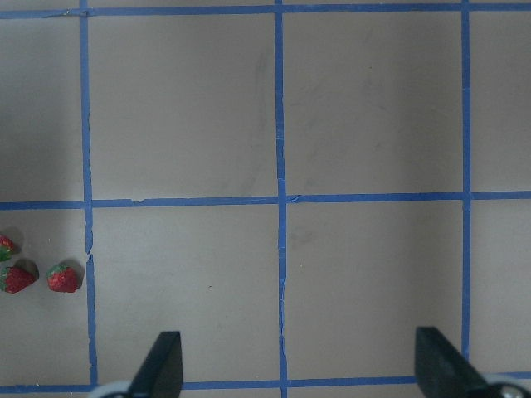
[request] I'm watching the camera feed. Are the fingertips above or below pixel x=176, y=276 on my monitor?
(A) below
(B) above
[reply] A
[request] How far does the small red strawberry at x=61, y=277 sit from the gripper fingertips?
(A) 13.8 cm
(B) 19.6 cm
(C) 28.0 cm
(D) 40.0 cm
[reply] D
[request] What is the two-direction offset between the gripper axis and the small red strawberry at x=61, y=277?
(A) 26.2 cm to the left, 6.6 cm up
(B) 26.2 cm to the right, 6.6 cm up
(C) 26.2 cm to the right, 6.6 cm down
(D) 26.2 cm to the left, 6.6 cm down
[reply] D
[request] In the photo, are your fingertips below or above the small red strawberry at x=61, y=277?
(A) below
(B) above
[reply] A
